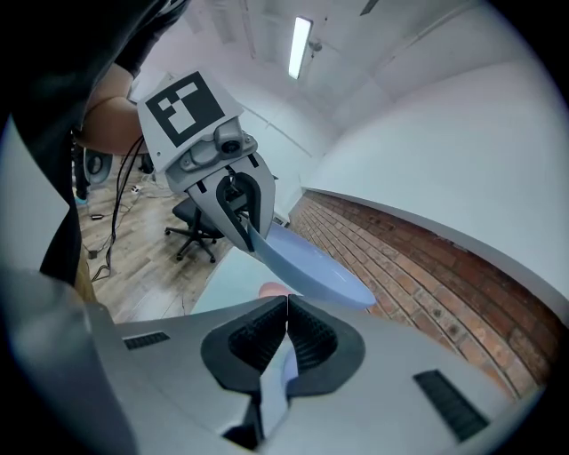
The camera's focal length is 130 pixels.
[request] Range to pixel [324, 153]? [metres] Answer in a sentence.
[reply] Pixel [324, 153] sits about 3.202 metres away.
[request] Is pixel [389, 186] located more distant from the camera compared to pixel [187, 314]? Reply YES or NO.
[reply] NO
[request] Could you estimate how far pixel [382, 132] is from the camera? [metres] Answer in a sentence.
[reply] The camera is 1.087 metres from pixel [382, 132].
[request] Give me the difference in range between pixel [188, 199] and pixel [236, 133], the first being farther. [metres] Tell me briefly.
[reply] 1.292 metres, approximately.
